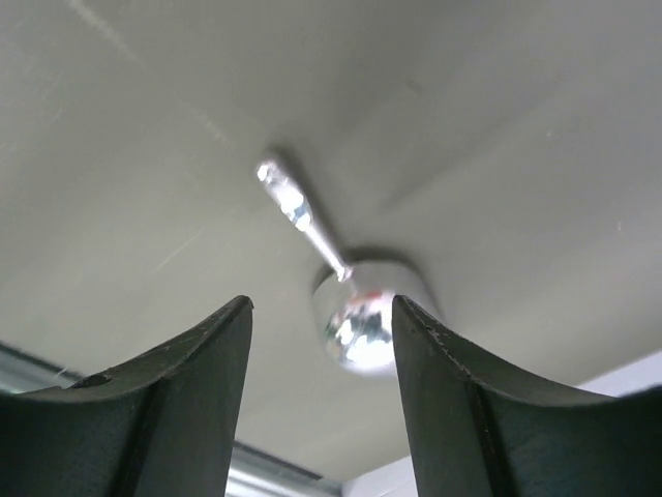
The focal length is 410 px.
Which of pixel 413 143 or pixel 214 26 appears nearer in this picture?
pixel 214 26

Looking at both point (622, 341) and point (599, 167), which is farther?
point (622, 341)

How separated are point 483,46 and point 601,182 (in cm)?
8.8

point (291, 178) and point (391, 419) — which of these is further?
point (391, 419)

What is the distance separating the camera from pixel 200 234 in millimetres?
183

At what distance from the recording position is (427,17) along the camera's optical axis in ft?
0.44

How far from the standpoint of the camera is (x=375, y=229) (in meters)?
0.19

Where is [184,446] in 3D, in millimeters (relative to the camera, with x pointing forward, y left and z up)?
(82, 30, -40)

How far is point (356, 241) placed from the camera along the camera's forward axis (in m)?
0.19

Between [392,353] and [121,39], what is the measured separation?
0.17m

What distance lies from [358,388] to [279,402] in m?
0.06

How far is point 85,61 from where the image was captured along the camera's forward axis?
0.14 meters

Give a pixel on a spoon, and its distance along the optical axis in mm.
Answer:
[357, 322], 190 mm

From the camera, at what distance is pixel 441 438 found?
0.09 meters

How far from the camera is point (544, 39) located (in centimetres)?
14.0

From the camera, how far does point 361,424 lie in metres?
0.31

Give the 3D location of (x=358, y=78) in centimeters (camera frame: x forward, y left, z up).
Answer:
(14.4, -1.0, 6.2)

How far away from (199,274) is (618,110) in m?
0.20
